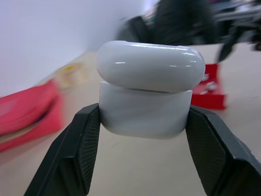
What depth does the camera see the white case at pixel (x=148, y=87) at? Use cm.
Approximately 8.1 centimetres.
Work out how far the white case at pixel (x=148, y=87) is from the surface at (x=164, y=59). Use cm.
Approximately 1.5 centimetres.
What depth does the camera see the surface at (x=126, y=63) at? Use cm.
Approximately 7.5 centimetres.
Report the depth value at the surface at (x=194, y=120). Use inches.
Approximately 3.3 inches.
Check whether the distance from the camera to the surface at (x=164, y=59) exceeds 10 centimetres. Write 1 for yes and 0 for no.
0
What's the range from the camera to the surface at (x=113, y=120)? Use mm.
Approximately 91 millimetres.
